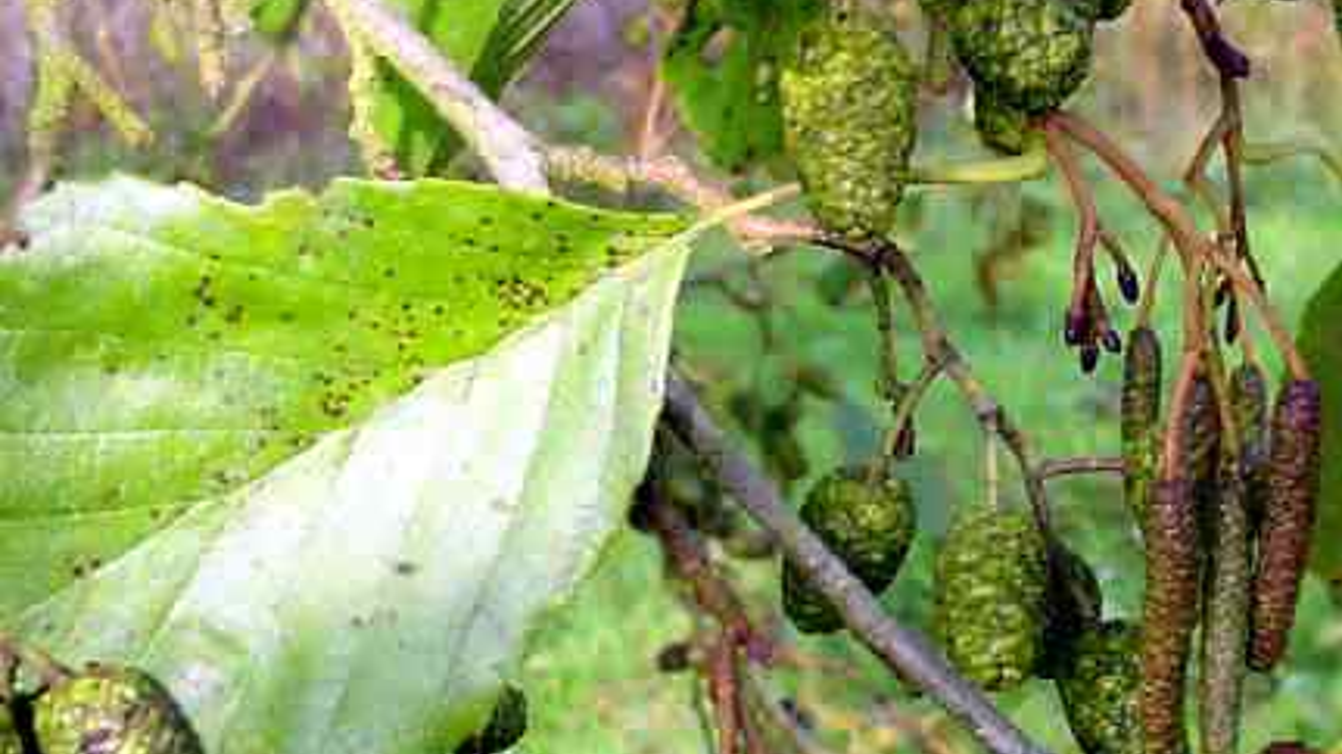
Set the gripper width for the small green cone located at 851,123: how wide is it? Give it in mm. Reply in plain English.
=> Something like 11 mm.
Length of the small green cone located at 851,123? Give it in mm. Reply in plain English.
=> I make the small green cone located at 851,123 about 20 mm.
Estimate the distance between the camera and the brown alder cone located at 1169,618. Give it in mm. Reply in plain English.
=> Roughly 312 mm.
